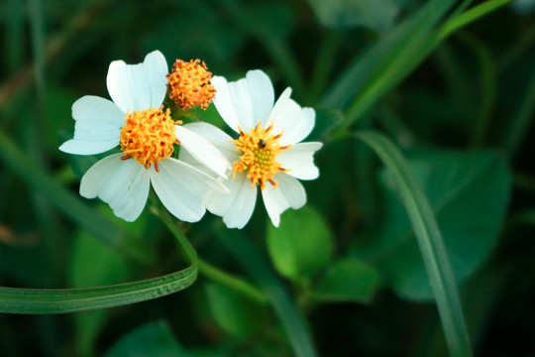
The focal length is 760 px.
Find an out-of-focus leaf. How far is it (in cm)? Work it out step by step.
Position in the image: (456, 215)
Edge pixels: (390, 283), (497, 156)
Span in the image = sqrt((497 - 390)**2 + (283 - 156)**2) = 166 px
True span ~ 3.5 cm
Depth = focal length * true span / span in the image = 760 * 3.5 / 166 = 16.0 cm
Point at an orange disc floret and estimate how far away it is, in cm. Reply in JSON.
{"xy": [259, 155], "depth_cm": 11.3}
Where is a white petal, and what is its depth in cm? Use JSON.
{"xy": [183, 188], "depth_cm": 10.9}
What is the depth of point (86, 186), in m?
0.108
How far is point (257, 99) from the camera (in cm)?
11.5
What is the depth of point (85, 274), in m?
0.153
